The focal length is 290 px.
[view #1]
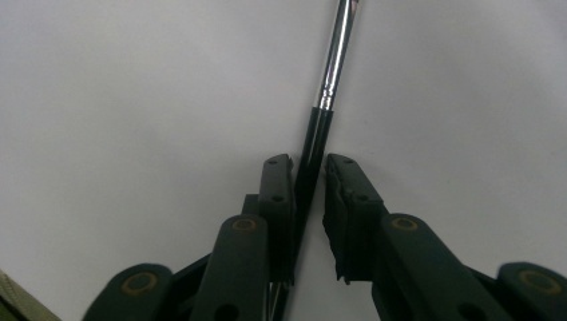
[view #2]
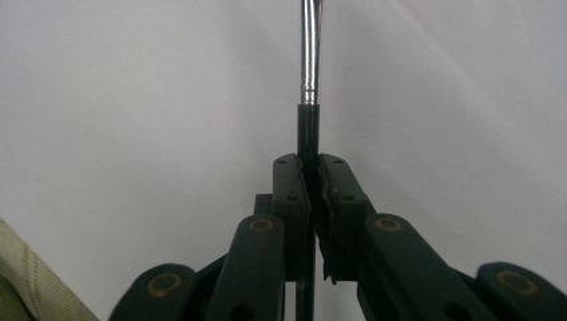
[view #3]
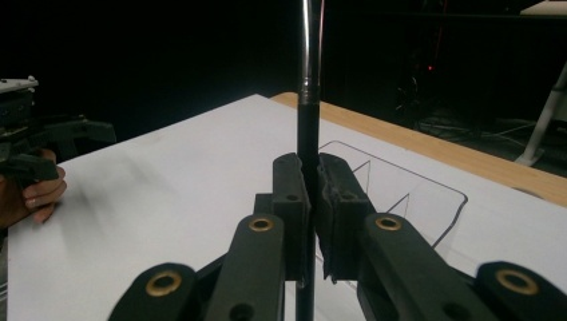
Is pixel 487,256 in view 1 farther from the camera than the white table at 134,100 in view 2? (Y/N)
N
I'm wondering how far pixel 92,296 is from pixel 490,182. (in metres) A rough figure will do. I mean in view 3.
0.47 m
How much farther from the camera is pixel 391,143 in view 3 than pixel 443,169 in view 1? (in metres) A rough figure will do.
0.39 m
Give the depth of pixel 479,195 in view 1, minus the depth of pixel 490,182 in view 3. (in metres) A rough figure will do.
-0.26 m
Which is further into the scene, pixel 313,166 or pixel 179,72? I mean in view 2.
pixel 179,72
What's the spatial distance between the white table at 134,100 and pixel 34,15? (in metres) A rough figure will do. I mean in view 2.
0.06 m
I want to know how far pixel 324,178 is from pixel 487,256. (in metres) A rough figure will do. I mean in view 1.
0.08 m
